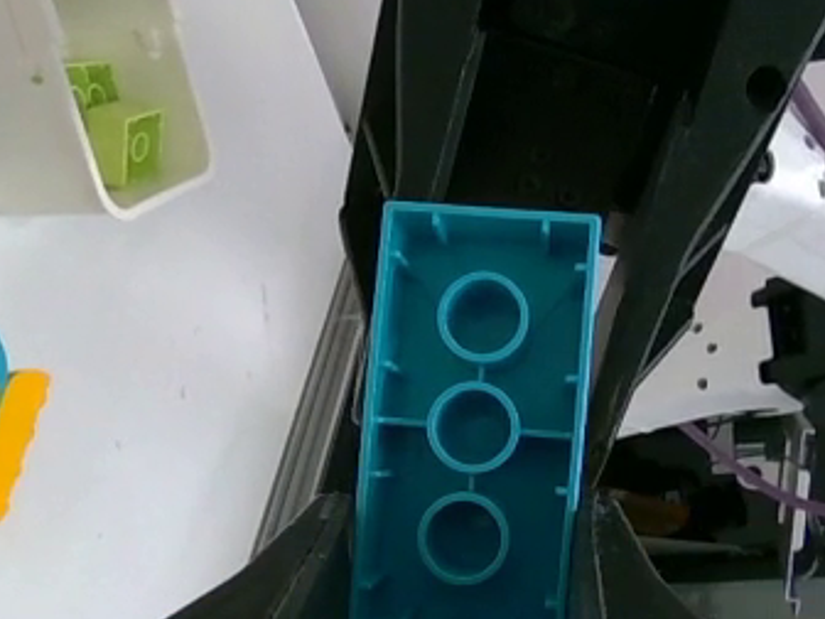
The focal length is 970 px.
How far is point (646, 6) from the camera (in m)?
0.196
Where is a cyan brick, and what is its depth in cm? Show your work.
Pixel: (480, 433)
Edge pixels: (362, 423), (582, 439)
Size in pixels = sqrt((582 - 362)^2 + (439 - 423)^2) = 221 px
True size: about 3.1 cm
Distance = focal length * true size / size in pixels = 970 * 3.1 / 221 = 13.6 cm
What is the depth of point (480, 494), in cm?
13.5
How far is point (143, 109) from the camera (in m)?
0.432
